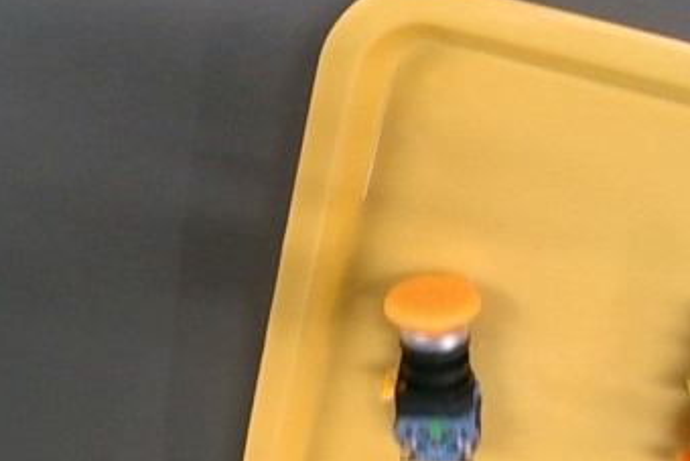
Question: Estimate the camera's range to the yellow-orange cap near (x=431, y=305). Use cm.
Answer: approximately 31.3 cm

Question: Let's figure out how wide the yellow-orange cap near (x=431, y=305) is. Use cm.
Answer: approximately 3.8 cm

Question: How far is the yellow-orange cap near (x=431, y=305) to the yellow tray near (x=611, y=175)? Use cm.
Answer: approximately 8.6 cm

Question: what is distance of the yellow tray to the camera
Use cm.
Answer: approximately 30.5 cm

